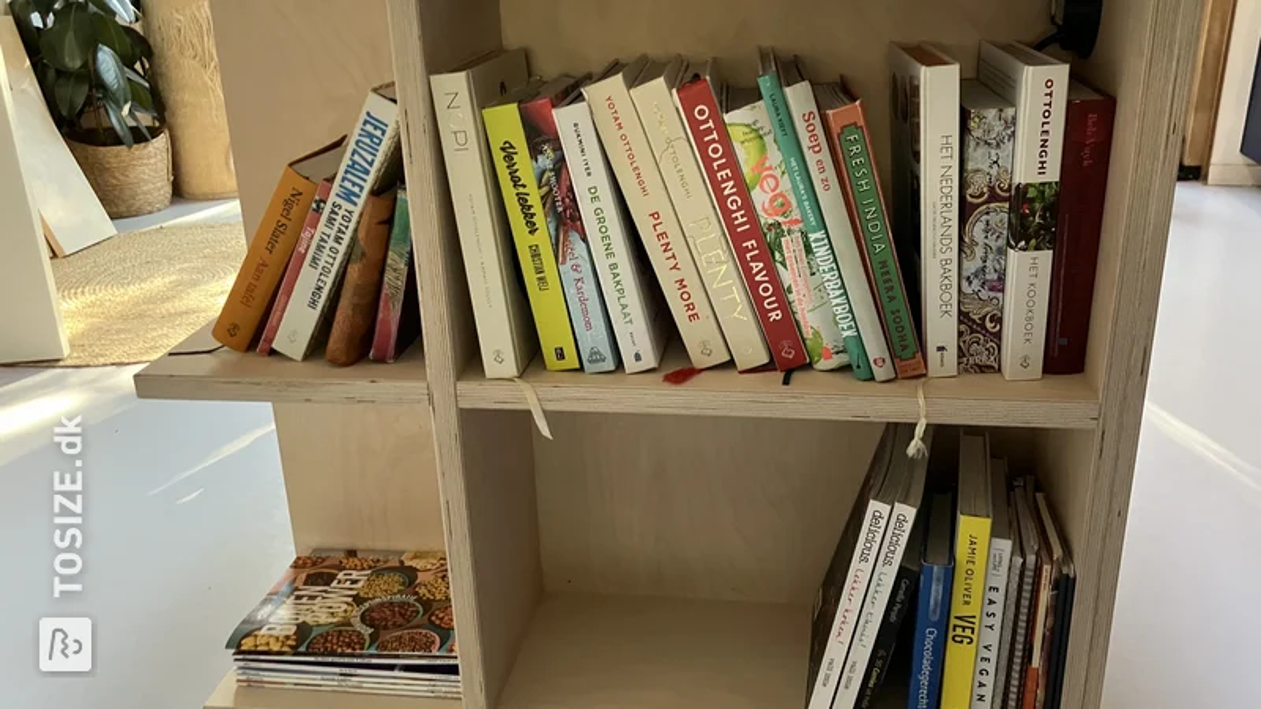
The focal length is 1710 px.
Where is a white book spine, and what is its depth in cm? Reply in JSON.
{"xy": [1028, 194], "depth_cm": 135.7}
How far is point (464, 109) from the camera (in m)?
1.384
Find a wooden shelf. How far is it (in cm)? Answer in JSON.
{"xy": [793, 396], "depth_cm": 140.7}
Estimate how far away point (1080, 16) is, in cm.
143.9
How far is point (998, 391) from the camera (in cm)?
138.9
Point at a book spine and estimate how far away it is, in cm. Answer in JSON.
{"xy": [941, 219], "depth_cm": 137.4}
